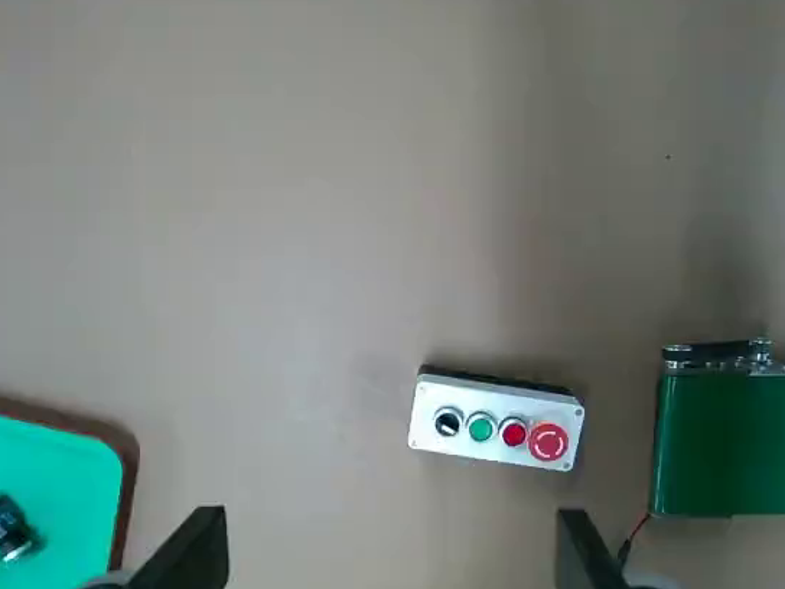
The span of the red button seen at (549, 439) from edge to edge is 3.8 centimeters.
